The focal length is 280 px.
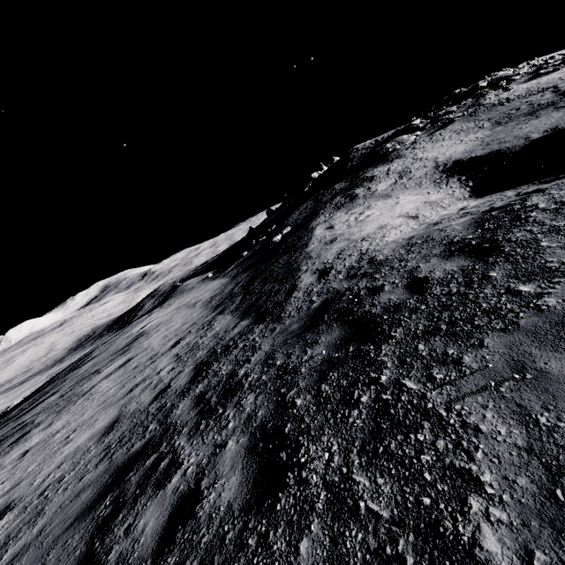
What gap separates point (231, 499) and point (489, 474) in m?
2.10

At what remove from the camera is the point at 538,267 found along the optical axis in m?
3.12

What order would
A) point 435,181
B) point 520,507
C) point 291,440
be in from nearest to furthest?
point 520,507, point 291,440, point 435,181

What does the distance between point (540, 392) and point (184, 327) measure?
11.8 metres

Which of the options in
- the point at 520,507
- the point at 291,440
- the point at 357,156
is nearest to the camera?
the point at 520,507

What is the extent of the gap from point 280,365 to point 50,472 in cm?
516

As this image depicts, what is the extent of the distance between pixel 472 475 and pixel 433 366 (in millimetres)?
1058

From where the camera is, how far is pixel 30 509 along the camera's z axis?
461 cm

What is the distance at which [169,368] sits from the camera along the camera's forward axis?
790 cm

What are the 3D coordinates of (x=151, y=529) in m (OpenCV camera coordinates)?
(-1.30, 2.44, 2.80)

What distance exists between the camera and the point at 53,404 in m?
10.3

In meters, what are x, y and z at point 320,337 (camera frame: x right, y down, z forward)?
(0.61, 0.90, 4.60)

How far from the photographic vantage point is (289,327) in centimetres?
585

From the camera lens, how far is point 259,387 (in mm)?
4207

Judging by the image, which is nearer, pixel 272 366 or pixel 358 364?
pixel 358 364

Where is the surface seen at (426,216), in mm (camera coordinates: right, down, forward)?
(4670, -2128, 9141)

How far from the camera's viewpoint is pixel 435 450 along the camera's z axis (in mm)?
1949

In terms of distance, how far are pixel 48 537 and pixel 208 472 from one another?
2535mm

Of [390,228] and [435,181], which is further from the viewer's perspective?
[435,181]

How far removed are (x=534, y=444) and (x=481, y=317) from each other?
1481 millimetres

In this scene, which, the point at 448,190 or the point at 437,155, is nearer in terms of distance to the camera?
the point at 448,190

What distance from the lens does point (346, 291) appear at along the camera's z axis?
19.4 feet

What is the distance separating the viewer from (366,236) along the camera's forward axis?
30.6ft
